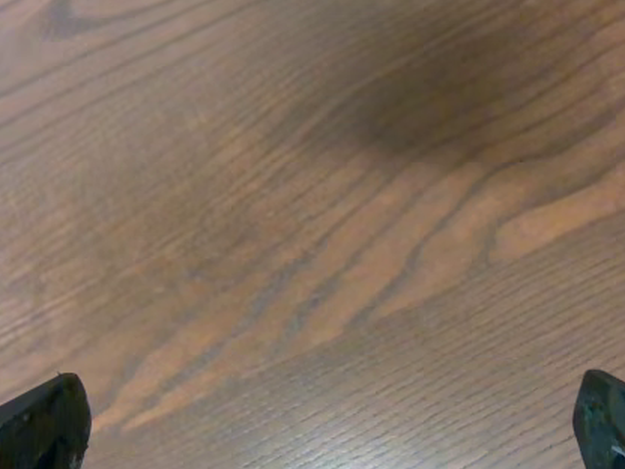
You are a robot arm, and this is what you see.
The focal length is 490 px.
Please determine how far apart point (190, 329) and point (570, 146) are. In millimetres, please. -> 224 mm
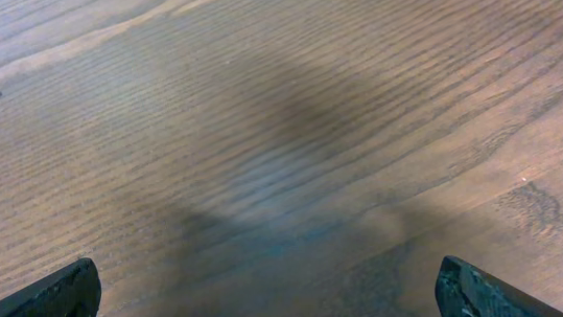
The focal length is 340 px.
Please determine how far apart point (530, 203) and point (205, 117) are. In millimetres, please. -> 146 mm
